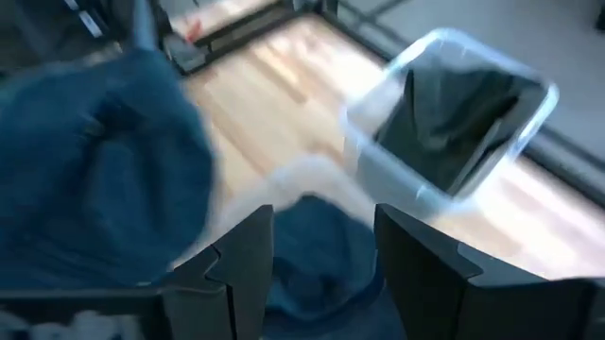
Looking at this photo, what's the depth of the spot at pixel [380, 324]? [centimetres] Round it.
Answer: 36 centimetres
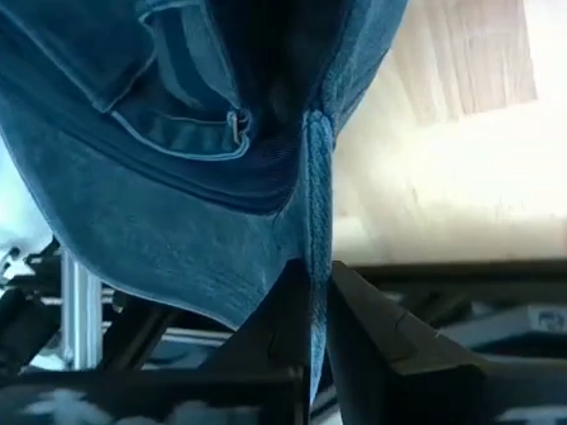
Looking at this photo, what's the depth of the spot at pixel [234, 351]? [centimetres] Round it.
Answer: 6 centimetres
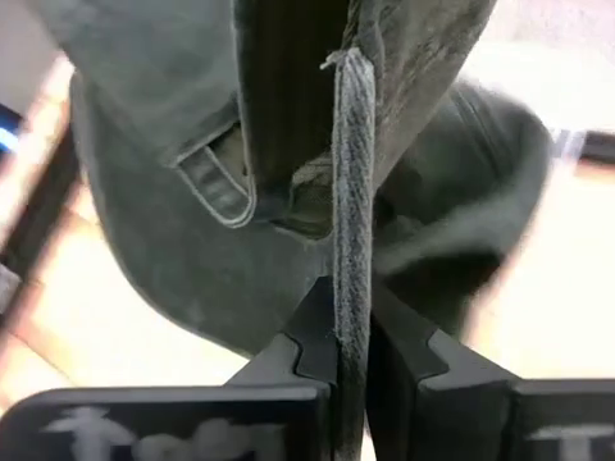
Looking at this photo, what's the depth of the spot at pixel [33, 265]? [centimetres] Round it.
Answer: 53 centimetres
